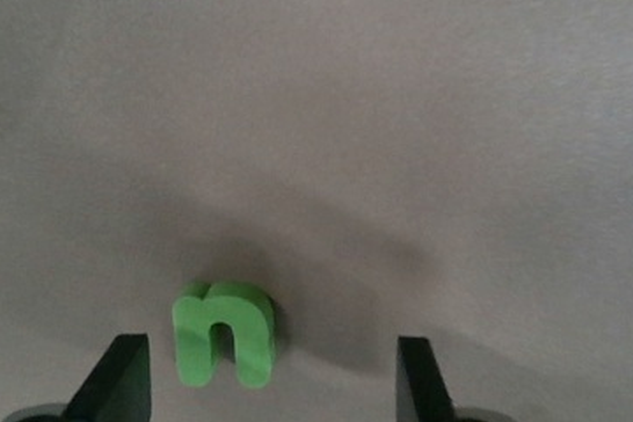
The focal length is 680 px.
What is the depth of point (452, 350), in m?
0.165
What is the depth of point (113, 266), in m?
0.168
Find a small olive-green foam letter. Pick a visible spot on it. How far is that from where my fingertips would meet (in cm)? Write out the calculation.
Where the fingertips would meet: pixel (270, 393), depth: about 16.4 cm
Small olive-green foam letter: pixel (208, 305), depth: about 15.8 cm
Forward = object depth - fingertip depth = 15.8 - 16.4 = -0.6 cm
Right of the fingertips: about -1.4 cm
Down from the fingertips: about -2.3 cm
Straight-line distance = sqrt(forward^2 + right^2 + down^2) = sqrt((-0.6)^2 + (-1.4)^2 + (-2.3)^2) = 2.8 cm
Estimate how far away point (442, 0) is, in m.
0.149
